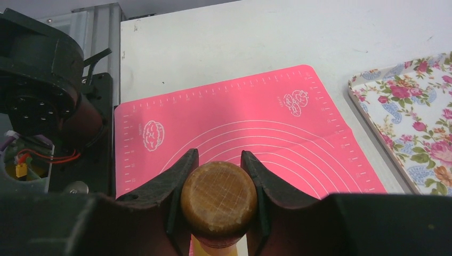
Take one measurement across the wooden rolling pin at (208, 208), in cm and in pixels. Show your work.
True span ≈ 2.7 cm
Edge pixels: (182, 208), (256, 208)
Apparent span = 256 - 182 = 74 px
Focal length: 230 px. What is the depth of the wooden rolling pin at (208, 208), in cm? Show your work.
Depth = focal length * true span / apparent span = 230 * 2.7 / 74 = 8.4 cm
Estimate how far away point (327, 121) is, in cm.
31.0
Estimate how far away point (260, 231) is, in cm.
8.1
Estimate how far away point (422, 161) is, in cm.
27.3
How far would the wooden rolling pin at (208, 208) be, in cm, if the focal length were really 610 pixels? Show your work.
Depth = focal length * true span / apparent span = 610 * 2.7 / 74 = 22.3 cm
